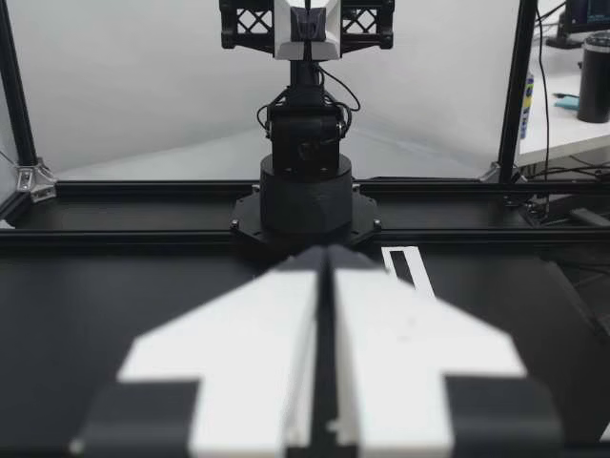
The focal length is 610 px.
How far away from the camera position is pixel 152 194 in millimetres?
906

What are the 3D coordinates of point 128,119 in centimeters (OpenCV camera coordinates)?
(-30.8, -16.7, 95.8)

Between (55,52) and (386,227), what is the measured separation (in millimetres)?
544

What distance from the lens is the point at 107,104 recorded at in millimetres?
939

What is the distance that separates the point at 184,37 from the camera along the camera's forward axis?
917mm

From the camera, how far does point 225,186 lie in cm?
91.2

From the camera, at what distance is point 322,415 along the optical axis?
0.53 m

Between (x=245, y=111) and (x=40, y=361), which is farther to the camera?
(x=245, y=111)

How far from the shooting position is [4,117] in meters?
0.88

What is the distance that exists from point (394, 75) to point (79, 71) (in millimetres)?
476

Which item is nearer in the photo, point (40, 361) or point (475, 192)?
point (40, 361)

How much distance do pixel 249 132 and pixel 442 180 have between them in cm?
33.0

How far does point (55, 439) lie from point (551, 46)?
5.623 ft

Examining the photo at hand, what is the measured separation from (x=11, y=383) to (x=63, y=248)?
248 millimetres

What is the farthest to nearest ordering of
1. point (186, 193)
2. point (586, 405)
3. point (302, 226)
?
point (186, 193), point (302, 226), point (586, 405)

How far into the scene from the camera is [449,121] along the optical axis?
3.174 feet

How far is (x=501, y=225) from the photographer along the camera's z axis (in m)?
0.82

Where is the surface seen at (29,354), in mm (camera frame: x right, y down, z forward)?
(-283, 124, 584)

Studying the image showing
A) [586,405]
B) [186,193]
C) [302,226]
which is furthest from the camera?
[186,193]

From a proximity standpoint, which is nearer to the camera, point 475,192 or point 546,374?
point 546,374

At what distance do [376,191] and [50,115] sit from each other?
51.0cm

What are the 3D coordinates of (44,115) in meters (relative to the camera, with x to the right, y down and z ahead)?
(-0.425, -0.167, 0.923)

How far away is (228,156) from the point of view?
1.01 meters
